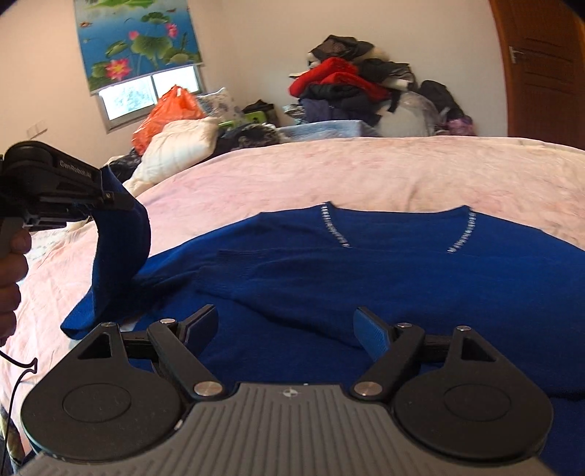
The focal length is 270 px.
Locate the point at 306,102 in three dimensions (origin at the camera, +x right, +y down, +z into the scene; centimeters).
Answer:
(11.5, -99.0, 172.4)

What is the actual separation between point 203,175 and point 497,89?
7.498ft

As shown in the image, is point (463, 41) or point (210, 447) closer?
point (210, 447)

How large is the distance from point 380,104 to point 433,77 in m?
0.659

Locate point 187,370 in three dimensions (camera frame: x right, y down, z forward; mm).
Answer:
(-27, 34, 63)

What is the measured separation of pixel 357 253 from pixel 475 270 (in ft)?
0.400

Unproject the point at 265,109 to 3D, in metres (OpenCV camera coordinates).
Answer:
(-0.261, -1.450, 2.670)

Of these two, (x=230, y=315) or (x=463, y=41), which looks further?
(x=463, y=41)

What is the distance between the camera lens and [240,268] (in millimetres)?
298

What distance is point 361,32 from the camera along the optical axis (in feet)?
5.853

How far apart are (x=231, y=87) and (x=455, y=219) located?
310.6cm

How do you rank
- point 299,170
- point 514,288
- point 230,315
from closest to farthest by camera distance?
point 514,288 → point 230,315 → point 299,170

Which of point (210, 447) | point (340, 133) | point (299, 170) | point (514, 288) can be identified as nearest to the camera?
point (210, 447)

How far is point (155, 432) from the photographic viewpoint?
1.52 inches

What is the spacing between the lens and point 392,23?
159.7cm

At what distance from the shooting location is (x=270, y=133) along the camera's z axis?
3.019 feet

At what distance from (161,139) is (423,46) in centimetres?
211.0

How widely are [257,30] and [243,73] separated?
1.868 feet

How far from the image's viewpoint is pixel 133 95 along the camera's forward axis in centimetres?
188.7

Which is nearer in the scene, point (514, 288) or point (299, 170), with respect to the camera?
point (514, 288)

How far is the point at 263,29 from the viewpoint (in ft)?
7.271

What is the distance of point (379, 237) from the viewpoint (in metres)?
0.303

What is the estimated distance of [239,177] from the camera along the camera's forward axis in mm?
633
